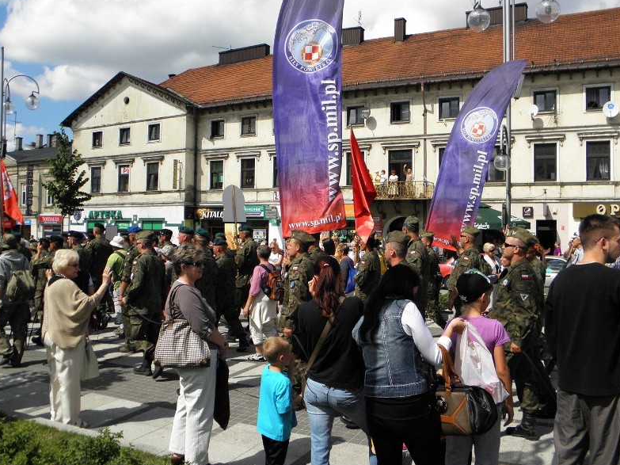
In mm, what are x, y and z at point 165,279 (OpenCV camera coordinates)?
(-2329, 756, 8761)

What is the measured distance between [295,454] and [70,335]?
2.58 metres

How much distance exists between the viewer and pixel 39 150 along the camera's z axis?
2454 inches

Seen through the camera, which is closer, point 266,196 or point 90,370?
point 90,370

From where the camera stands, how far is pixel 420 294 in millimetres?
7894

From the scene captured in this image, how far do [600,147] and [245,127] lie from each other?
21608 mm

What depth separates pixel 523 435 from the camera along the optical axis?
5.37 m

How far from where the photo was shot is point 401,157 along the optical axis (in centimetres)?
3223

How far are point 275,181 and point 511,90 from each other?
2695cm

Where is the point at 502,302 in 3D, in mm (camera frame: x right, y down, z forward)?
(2015, 730, 5637)

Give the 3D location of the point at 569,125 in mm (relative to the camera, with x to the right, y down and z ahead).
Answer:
(13612, -5600, 28232)

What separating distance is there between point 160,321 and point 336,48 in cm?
473

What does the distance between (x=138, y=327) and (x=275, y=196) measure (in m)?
27.8

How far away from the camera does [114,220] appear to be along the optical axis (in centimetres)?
4109

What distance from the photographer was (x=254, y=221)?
3673cm

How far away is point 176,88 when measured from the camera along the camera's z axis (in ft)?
140

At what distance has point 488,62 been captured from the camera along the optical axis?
98.1 feet

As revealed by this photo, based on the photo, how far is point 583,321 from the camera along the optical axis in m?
3.56

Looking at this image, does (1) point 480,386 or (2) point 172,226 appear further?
(2) point 172,226

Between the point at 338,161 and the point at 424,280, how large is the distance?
10.0 feet

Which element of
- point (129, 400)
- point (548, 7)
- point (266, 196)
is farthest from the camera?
point (266, 196)

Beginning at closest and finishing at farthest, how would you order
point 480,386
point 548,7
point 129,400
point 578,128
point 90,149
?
point 480,386 < point 129,400 < point 548,7 < point 578,128 < point 90,149

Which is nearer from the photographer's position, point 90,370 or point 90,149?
point 90,370
